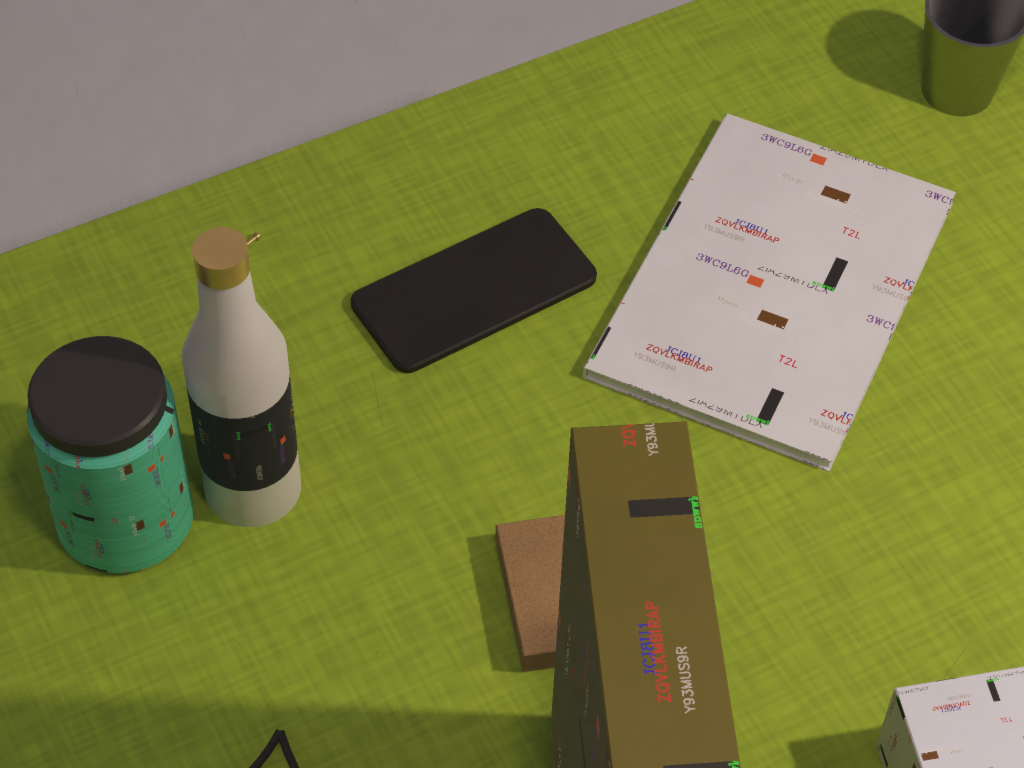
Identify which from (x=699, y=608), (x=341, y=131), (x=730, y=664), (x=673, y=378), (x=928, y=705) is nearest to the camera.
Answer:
(x=699, y=608)

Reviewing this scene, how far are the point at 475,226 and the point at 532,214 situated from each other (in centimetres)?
4.0

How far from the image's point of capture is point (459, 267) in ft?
4.82

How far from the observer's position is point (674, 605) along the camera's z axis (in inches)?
38.53

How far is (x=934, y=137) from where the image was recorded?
1.56 m

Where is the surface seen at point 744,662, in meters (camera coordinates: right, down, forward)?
(0.138, 0.165, 1.304)

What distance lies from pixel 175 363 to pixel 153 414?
194mm

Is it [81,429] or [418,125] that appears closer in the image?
[81,429]

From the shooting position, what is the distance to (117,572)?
1.33 m

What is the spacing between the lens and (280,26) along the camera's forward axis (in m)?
2.80

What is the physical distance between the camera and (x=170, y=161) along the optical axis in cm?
265.7

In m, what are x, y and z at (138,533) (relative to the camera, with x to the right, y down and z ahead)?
(-0.220, 0.088, 1.297)

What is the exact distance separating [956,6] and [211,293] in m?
0.64

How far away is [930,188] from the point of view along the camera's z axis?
1.51 m

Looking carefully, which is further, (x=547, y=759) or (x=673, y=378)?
(x=673, y=378)

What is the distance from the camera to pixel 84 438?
4.018 ft

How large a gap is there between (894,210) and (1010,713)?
41.7 centimetres
